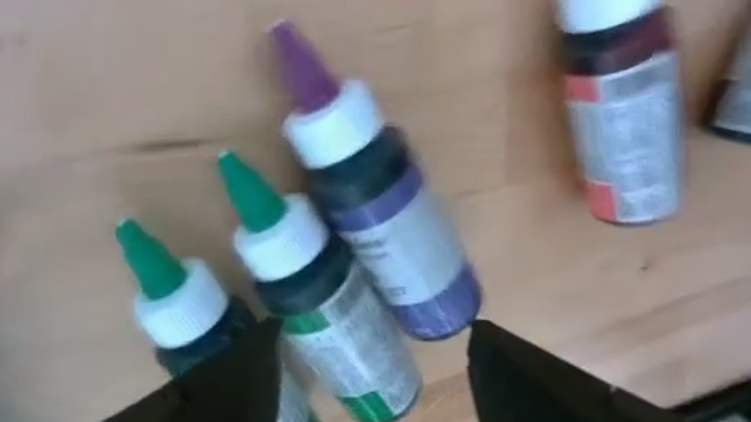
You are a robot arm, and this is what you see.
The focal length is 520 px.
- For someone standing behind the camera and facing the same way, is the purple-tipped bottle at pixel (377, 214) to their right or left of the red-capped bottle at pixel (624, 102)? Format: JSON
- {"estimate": "left"}
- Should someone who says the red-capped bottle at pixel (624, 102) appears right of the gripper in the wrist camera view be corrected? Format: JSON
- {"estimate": "no"}
